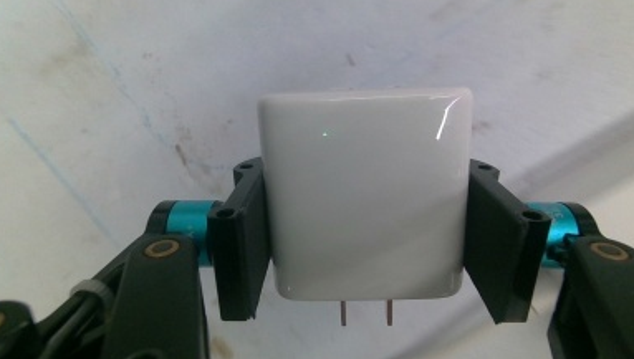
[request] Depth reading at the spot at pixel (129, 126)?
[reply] About 0.165m
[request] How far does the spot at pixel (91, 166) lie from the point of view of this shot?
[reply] About 0.171m
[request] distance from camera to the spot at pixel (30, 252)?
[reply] About 0.184m
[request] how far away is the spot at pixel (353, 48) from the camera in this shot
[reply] About 0.151m
